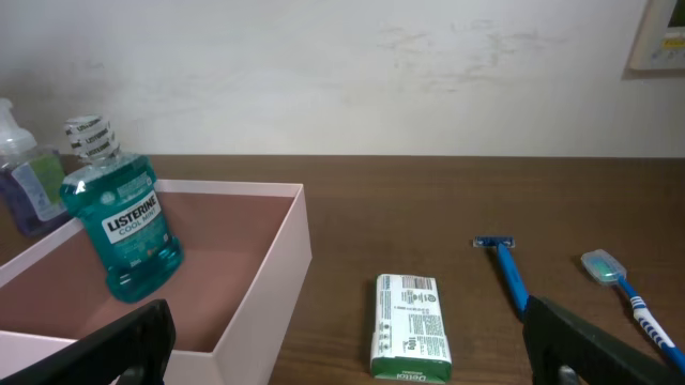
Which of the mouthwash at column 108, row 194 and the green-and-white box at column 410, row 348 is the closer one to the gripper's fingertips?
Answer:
green-and-white box
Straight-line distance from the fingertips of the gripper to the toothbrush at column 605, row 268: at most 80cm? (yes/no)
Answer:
yes
